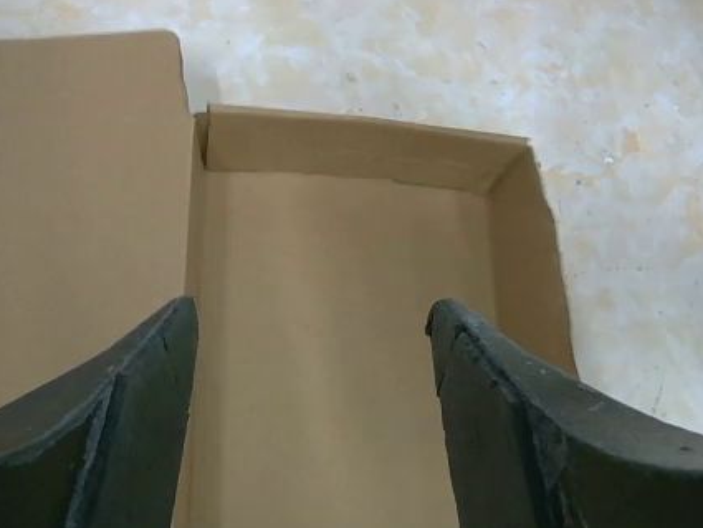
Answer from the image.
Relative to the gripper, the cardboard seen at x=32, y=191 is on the left.
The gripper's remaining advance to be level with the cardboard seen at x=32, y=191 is 131 mm.
